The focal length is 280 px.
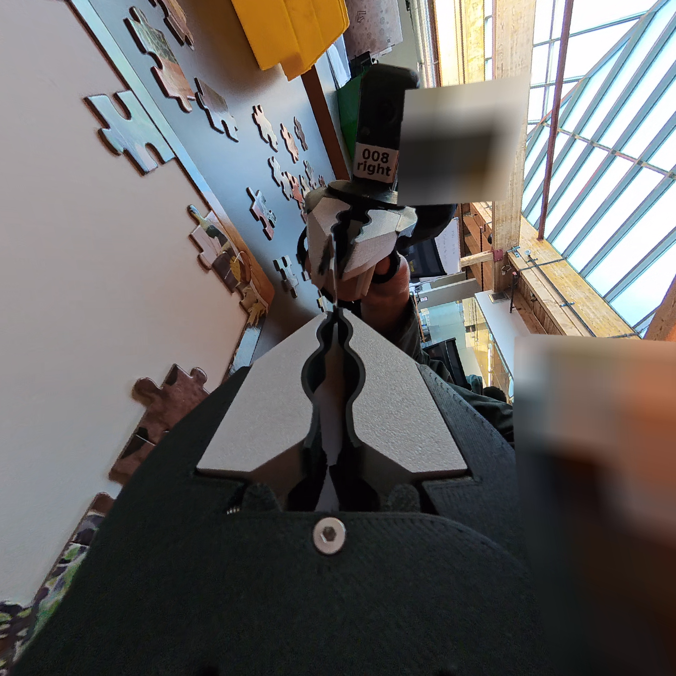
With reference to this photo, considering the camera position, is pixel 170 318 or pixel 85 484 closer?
pixel 85 484

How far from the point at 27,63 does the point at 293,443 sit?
16.3 centimetres

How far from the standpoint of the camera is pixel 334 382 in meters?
0.340

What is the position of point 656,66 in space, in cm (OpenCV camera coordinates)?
(486.2, -414.6, 433.4)

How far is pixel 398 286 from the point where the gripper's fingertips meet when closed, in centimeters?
17.7

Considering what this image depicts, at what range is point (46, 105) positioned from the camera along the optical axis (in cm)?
10.5

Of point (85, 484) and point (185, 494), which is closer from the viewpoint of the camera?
point (185, 494)

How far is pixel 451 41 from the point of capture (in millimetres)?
4955

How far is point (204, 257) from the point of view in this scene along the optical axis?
16.7 centimetres

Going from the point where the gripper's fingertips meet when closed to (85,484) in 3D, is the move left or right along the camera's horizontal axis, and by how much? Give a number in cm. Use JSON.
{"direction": "left", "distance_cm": 8.1}

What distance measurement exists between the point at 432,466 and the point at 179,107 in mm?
240

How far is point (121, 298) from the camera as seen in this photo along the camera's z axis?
11.6 cm

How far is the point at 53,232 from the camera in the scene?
98mm

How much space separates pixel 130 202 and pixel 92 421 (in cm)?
9.7

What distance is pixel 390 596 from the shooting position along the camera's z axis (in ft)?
0.142

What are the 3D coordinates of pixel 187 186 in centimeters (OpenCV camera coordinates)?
(-8.9, -9.0, 16.8)

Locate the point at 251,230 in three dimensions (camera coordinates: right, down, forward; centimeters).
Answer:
(-7.0, -8.8, 23.1)

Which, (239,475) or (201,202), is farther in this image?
(201,202)

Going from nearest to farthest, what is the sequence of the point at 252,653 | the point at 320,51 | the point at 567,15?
the point at 252,653, the point at 320,51, the point at 567,15

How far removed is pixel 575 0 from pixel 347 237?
853.9 cm

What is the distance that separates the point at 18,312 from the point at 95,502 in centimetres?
6.4

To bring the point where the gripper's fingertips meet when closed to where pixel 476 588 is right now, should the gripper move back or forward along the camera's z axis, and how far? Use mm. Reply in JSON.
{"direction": "back", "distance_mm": 109}

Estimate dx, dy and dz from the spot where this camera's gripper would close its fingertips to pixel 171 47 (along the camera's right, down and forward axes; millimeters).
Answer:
(-106, -172, 29)

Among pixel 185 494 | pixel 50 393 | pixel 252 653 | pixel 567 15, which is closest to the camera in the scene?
pixel 252 653

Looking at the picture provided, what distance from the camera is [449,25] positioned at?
485.2 cm

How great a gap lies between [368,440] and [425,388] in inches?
1.07

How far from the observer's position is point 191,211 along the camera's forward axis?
16.4 cm
